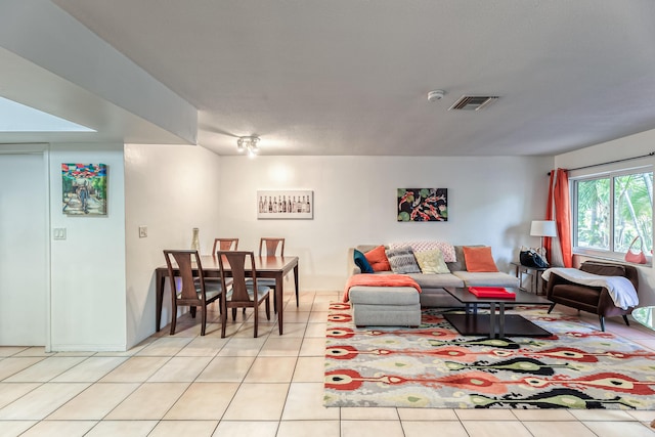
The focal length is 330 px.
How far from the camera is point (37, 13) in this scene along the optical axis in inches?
58.9

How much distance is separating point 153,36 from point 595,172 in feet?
18.4

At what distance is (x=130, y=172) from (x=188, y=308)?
2.05 metres

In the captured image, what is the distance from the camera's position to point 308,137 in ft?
14.0

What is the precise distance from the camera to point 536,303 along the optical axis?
11.1ft

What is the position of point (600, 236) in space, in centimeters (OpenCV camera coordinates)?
(403, 27, 483)

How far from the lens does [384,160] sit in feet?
18.3

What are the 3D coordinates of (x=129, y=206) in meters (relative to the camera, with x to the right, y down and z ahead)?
(-1.94, -0.12, 3.20)

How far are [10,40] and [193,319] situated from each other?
341cm

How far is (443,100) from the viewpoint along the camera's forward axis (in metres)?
2.85

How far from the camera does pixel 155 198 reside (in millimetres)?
3627

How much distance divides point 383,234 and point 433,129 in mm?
2242

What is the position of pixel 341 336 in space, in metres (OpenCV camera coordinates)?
(0.15, 1.27, 3.52)

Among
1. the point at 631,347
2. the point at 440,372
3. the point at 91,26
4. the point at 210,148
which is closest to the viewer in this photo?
the point at 91,26

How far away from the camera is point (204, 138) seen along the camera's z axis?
4.34 m

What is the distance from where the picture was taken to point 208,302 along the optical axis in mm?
3609

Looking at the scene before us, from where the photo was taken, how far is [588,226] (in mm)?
5059

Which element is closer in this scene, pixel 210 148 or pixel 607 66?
pixel 607 66

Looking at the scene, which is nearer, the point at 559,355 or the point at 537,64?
the point at 537,64

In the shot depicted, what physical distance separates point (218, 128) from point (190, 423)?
9.65 ft

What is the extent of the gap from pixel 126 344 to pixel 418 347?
283 cm

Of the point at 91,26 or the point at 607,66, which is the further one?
the point at 607,66

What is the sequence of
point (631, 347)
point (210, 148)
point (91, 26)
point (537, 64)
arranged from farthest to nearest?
point (210, 148)
point (631, 347)
point (537, 64)
point (91, 26)
